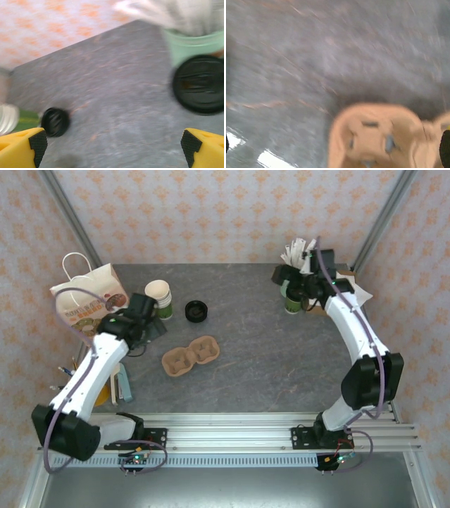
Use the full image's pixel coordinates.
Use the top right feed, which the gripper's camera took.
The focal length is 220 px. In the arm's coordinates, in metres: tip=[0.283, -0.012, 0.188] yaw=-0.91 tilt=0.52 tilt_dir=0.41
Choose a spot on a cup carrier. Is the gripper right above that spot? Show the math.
Cup carrier: pixel (375, 140)
Spot straight below the gripper: (315, 90)
Offset right in the image: about 0.075 m
Offset up in the image: about -0.063 m
Image right, in the arm's axes = (cos(yaw), sin(yaw)) = (cos(-0.91), sin(-0.91)) = (0.614, -0.790)
Image up, in the arm's axes = (-sin(yaw), cos(yaw)) = (0.790, 0.614)
Move = offset right * image right + offset up * image up = 0.075 * (0.614, -0.790) + (-0.063) * (0.790, 0.614) = (-0.004, -0.098) m
Target = tip + move = (0.283, -0.012) + (-0.004, -0.098) = (0.279, -0.110) m
Distance to move = sqrt((-0.004)^2 + (-0.098)^2) = 0.098 m
Lined up (within 0.02 m)? 0.098 >= 0.02, so no
